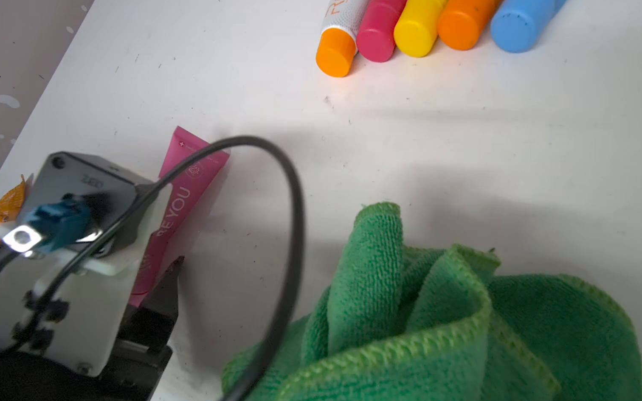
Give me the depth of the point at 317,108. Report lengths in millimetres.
Its depth is about 199 mm.
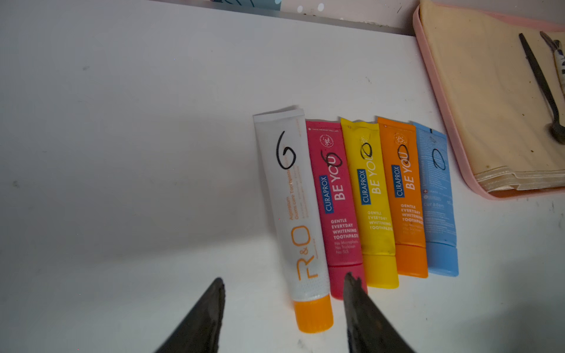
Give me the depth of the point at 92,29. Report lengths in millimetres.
Its depth is about 185 mm.
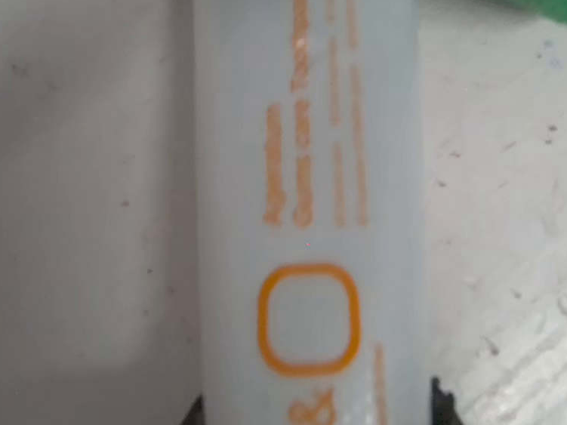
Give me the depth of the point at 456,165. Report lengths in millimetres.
Its depth is about 97 mm.
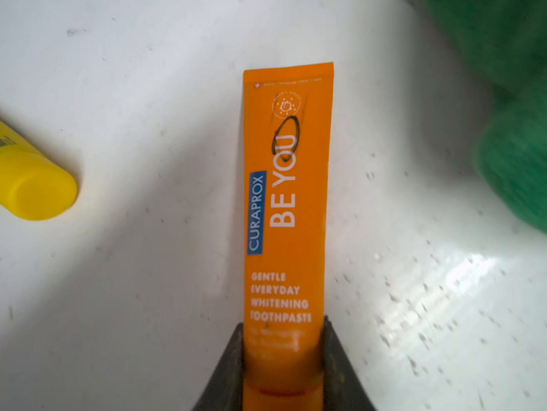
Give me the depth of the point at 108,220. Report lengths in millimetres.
Its depth is about 129 mm.
